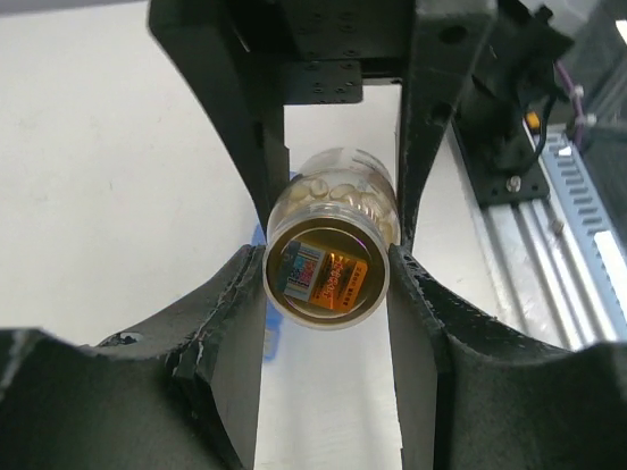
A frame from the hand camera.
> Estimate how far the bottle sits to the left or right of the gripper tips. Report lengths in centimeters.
right: 0.1 centimetres
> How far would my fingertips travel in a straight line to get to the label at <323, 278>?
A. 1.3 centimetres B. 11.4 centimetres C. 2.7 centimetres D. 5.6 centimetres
A. 1.3 centimetres
